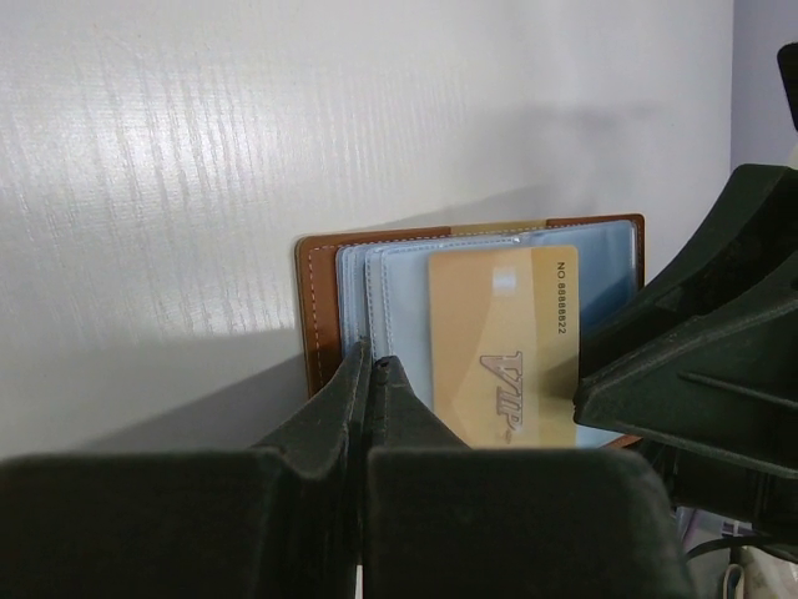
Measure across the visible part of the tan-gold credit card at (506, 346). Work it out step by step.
Real span ≈ 4.9 cm
Edges: (433, 348), (577, 346)
Apparent span = √((577 - 433)² + (348 - 346)²) = 144 px
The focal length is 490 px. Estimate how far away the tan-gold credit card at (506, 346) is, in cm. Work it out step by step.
Distance from the camera = focal length · real span / apparent span = 490 · 4.9 / 144 = 16.7 cm
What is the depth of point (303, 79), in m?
0.138
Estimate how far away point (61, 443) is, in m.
0.101
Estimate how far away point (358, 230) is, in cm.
15.7
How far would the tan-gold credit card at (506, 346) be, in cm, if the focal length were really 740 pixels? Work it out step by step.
Distance from the camera = focal length · real span / apparent span = 740 · 4.9 / 144 = 25.2 cm
